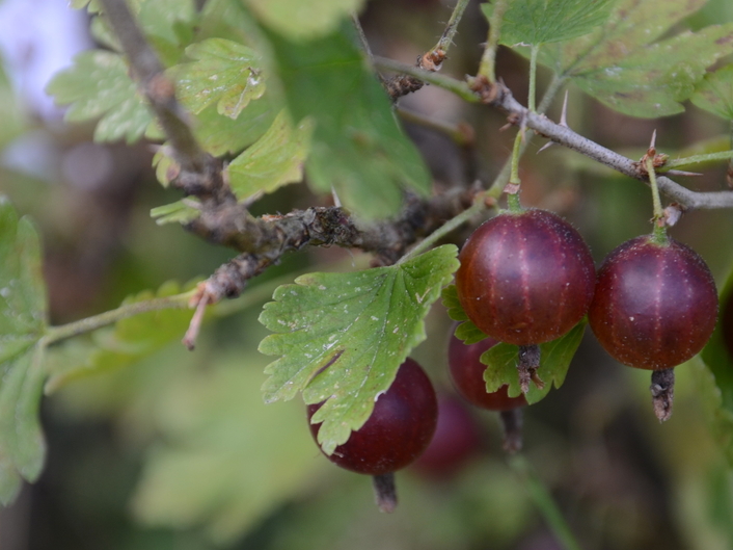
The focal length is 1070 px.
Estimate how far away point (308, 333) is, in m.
0.107
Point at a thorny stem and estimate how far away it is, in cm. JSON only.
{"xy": [602, 151], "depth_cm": 10.4}
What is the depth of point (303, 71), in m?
0.090
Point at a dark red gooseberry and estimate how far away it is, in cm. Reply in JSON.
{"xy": [525, 277], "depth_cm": 9.7}
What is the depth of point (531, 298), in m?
0.097
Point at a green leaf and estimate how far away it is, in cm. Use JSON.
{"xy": [633, 34], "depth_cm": 11.7}
